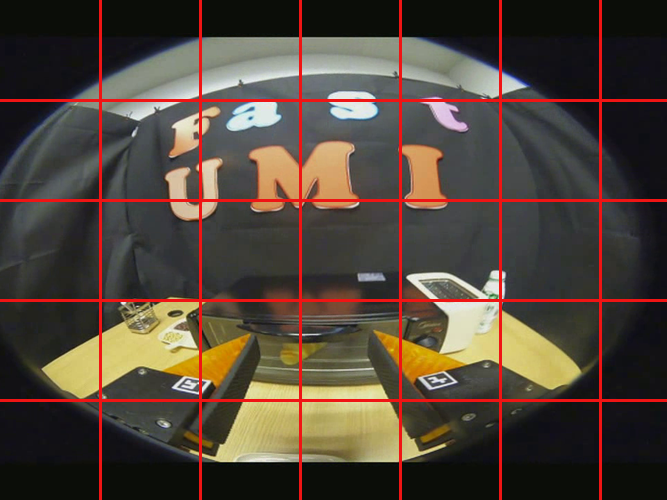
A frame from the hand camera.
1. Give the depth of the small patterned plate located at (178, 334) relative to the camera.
Roughly 13.4 inches
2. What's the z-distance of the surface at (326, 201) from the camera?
Roughly 30.2 inches
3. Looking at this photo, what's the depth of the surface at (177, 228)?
Roughly 27.4 inches
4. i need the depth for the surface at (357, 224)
Roughly 31.4 inches
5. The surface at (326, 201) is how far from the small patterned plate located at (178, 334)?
Roughly 31.0 inches
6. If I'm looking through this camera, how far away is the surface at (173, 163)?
Roughly 23.8 inches
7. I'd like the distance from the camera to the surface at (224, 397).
Roughly 1.9 inches
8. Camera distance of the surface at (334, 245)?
Roughly 31.8 inches
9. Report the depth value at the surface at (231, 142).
Roughly 25.9 inches
